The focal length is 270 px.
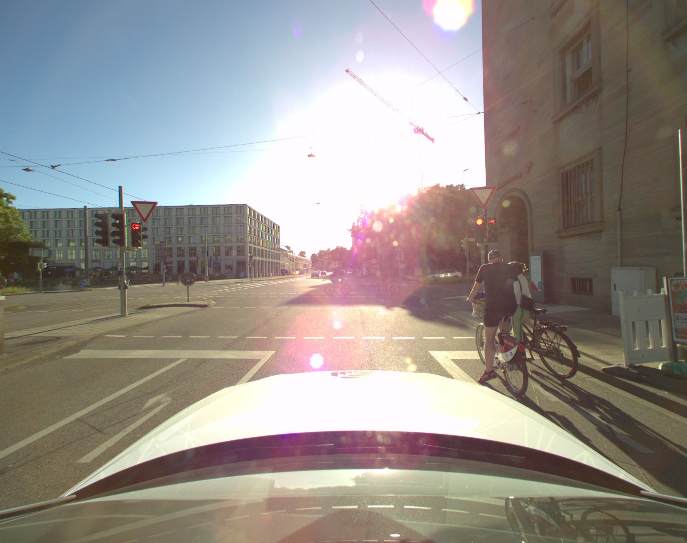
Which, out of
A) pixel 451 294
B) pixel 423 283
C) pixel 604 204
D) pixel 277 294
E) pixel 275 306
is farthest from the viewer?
pixel 423 283

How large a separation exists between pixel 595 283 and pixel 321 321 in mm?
8464

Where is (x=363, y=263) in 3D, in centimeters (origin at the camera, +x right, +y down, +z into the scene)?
(507, -202, 6669)

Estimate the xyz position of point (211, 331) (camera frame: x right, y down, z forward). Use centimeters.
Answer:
(-346, 155, 702)

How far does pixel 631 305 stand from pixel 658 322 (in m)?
0.46

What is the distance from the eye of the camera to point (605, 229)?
7593 millimetres

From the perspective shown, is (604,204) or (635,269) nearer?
(635,269)

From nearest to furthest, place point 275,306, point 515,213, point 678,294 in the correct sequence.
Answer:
1. point 678,294
2. point 275,306
3. point 515,213

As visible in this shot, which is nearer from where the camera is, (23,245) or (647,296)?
(647,296)

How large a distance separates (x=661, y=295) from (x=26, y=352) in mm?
10453

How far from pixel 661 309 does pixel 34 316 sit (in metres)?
17.8

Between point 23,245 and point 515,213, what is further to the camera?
point 23,245

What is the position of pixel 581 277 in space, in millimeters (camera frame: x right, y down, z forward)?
(7927, 197, 8696)

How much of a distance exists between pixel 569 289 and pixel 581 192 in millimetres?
3199

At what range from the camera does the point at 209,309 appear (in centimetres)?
1087

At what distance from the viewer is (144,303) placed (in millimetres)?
14111

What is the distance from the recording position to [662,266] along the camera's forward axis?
20.3 ft

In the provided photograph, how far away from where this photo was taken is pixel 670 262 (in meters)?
6.05

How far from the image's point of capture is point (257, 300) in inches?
560

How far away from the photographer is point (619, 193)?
7164mm

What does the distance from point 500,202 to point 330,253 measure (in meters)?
64.6

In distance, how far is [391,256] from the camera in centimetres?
4457

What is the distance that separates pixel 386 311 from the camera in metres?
10.5
